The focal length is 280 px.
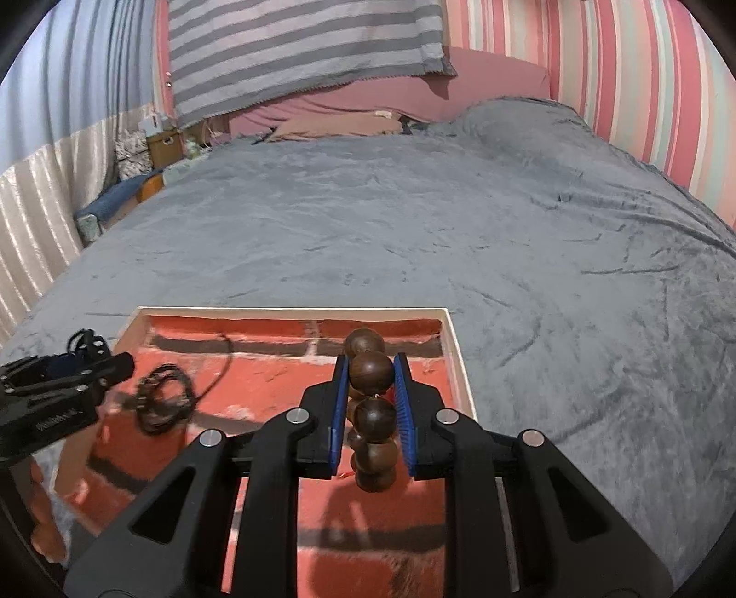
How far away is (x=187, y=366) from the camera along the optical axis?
0.228 m

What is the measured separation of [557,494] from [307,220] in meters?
0.471

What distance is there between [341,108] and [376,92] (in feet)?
0.710

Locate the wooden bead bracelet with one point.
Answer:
(371, 409)

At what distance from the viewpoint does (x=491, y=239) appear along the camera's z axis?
0.397 m

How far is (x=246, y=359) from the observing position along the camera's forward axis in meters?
0.238

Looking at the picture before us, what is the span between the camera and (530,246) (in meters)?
0.376

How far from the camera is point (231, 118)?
1379 mm

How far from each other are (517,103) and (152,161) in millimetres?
2257

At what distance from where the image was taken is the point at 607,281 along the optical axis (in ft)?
0.922

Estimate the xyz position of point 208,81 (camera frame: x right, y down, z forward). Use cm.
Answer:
(-98.1, -130.0, 117.2)

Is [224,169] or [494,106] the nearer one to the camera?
[224,169]

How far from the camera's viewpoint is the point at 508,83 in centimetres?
117.0

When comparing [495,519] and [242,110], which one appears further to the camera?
[242,110]

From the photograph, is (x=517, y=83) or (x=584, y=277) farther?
(x=517, y=83)

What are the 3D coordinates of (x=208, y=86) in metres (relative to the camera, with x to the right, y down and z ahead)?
(-0.979, -1.267, 1.195)

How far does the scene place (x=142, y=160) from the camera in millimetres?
1297

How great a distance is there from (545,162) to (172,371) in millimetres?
844
